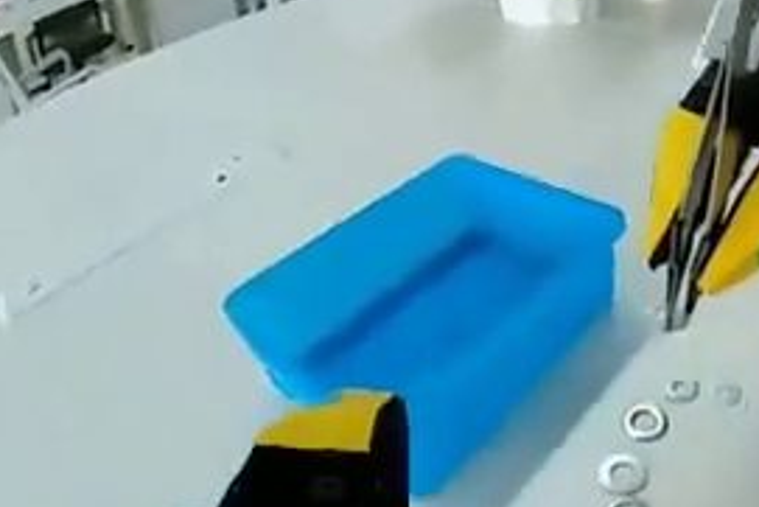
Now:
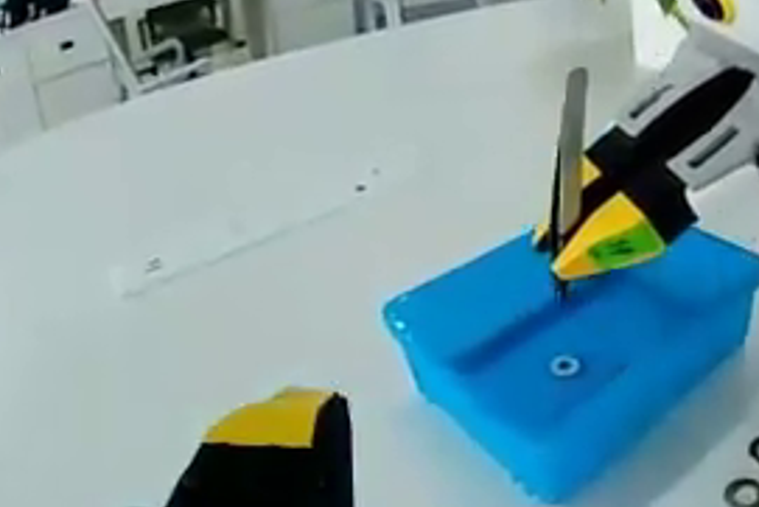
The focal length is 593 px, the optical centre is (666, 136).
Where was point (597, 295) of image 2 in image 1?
[455, 265]
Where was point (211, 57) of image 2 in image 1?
[100, 63]
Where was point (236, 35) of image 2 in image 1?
[124, 38]
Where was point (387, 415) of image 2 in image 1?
[251, 417]
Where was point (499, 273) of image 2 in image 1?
[347, 251]
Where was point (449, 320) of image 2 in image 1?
[298, 308]
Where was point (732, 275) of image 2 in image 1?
[588, 230]
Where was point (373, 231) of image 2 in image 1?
[236, 221]
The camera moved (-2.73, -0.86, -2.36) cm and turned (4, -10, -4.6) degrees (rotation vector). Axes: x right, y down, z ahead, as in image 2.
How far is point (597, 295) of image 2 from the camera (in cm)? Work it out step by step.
In image 1: (455, 265)
Lens distortion: too large to triangulate
Depth by eye: about 35.1 cm
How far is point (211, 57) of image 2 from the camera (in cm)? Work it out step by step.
In image 1: (100, 63)
Lens distortion: too large to triangulate
Depth by eye: about 247.9 cm
